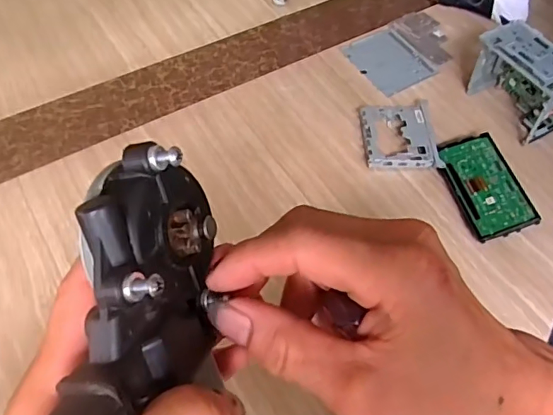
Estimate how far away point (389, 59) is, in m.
1.137
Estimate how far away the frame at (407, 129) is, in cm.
100.2
